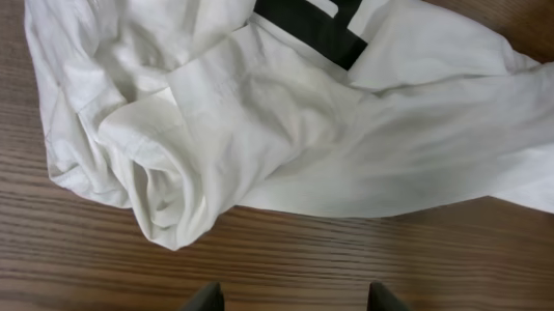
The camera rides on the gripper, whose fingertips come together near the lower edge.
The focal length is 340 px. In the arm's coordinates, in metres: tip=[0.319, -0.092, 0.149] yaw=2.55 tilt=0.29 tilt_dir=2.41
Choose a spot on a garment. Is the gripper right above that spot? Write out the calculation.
Garment: pixel (209, 116)
Going straight down, the gripper lands at: (242, 152)
Offset right in the image ~ -0.015 m
Offset up in the image ~ 0.024 m
Image right, in the arm's axes = (cos(yaw), sin(yaw)) = (cos(2.55), sin(2.55)) = (-0.830, 0.558)
Image up, in the arm's axes = (-sin(yaw), cos(yaw)) = (-0.558, -0.830)
Move = offset right * image right + offset up * image up = -0.015 * (-0.830, 0.558) + 0.024 * (-0.558, -0.830) = (-0.001, -0.028) m
Goal = tip + move = (0.319, -0.092) + (-0.001, -0.028) = (0.318, -0.120) m
Distance to move = sqrt((-0.001)**2 + (-0.028)**2) = 0.028 m
Lined up (within 0.02 m)? 0.028 >= 0.02, so no
